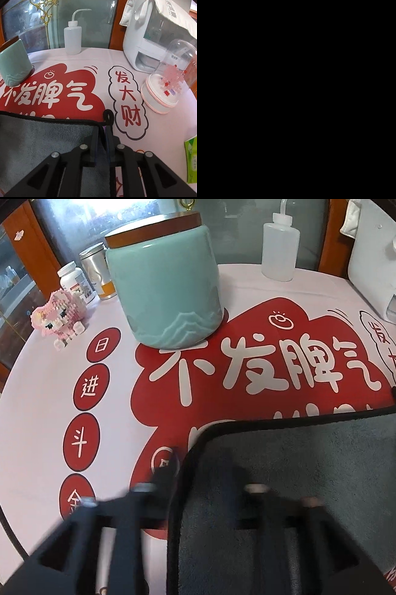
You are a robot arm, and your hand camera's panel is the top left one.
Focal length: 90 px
Operator: How far does the camera sit from the squeeze bottle at x=72, y=39?
a. 0.163 m
b. 0.419 m
c. 0.261 m
Robot: c
Operator: How far does the camera sit from the white appliance at x=146, y=37?
a. 0.082 m
b. 0.178 m
Robot: b
Operator: How far does the camera sit from the domed pink ornament at x=169, y=78?
a. 0.214 m
b. 0.153 m
c. 0.109 m
d. 0.300 m
Robot: b
Operator: How far does the camera sit from the surface at x=151, y=57?
a. 0.439 m
b. 0.210 m
Robot: b
Operator: How far does the camera sit from the surface at x=167, y=92?
a. 0.274 m
b. 0.450 m
c. 0.740 m
d. 0.166 m
Robot: d
Operator: How far does the camera sit from the surface at x=105, y=35?
a. 0.115 m
b. 0.631 m
c. 0.358 m
d. 0.203 m
Robot: c
Operator: From the camera, how far is the surface at x=156, y=83?
a. 0.111 m
b. 0.177 m
Robot: b
